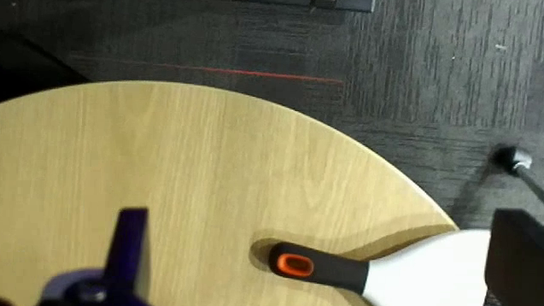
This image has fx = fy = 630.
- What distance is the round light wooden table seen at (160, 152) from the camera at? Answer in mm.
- 662 millimetres.
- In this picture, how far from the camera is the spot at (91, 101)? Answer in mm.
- 648 millimetres.
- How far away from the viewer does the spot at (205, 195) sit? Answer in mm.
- 672 millimetres.
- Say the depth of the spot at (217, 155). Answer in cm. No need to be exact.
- 67 centimetres.
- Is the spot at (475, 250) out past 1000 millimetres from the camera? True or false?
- False.
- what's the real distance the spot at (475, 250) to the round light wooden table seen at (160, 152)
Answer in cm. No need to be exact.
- 35 centimetres.
